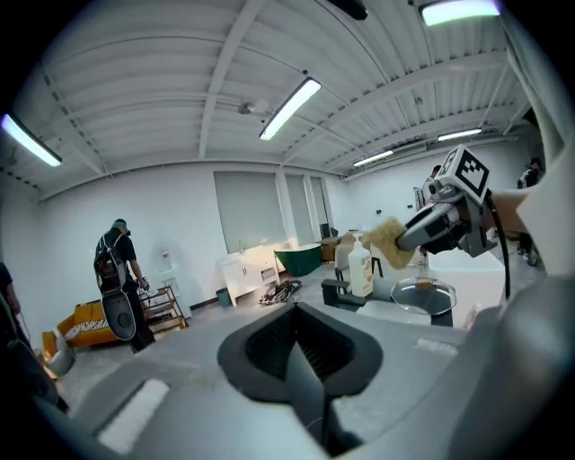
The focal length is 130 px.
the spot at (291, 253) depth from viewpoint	8.5 feet
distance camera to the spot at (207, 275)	7.3 feet
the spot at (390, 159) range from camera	10.2 feet
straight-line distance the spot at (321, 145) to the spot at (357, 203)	8.5 feet
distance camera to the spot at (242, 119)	5.3 feet
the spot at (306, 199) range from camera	12.5 feet
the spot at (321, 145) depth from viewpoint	9.1 feet
